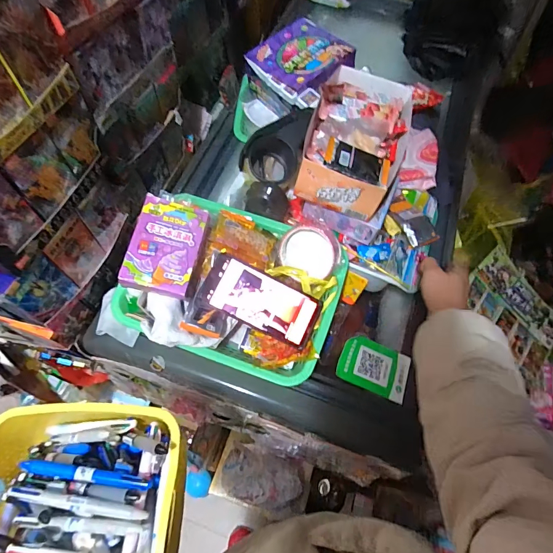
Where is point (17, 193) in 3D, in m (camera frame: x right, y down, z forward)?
(-0.300, -0.097, 0.420)

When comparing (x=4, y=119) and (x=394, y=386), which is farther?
(x=394, y=386)

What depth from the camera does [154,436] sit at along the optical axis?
15.36 inches

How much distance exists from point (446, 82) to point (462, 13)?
14.7 centimetres

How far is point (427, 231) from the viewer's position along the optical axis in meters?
0.589

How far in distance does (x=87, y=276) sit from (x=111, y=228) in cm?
9.0

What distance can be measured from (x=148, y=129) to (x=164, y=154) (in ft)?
0.274

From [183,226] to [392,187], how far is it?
1.114 ft

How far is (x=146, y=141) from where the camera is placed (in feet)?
2.059

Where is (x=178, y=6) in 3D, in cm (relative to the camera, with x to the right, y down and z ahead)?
(-16.6, -45.6, 61.1)

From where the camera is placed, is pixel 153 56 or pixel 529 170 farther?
pixel 529 170

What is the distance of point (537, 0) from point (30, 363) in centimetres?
149.1

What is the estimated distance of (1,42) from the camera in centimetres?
35.7

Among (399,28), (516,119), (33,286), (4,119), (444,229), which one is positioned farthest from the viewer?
(516,119)

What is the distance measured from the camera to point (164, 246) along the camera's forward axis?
483 mm

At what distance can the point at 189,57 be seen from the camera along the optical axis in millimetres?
704

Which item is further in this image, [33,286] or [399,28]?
[399,28]

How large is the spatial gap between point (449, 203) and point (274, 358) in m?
0.514

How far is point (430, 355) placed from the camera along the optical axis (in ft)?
1.397

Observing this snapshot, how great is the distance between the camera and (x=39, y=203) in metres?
0.449

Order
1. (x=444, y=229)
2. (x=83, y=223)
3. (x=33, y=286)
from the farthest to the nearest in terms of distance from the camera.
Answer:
(x=444, y=229)
(x=83, y=223)
(x=33, y=286)

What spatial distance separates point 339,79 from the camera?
0.600 m

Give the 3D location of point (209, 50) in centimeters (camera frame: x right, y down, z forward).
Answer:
(-14.0, -47.0, 75.4)
